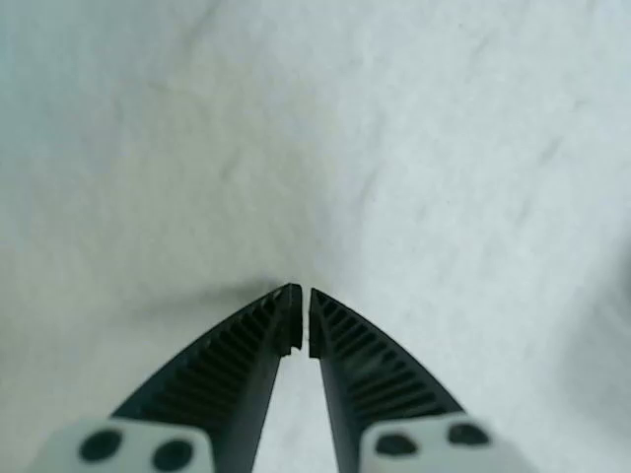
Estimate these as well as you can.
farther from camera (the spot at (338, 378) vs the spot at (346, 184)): the spot at (346, 184)
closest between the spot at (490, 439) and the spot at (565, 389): the spot at (490, 439)
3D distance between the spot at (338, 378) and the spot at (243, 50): 3.3 inches
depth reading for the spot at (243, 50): 4.5 inches
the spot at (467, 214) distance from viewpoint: 5.1 inches
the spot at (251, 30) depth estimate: 4.5 inches
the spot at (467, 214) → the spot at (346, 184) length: 1.4 inches
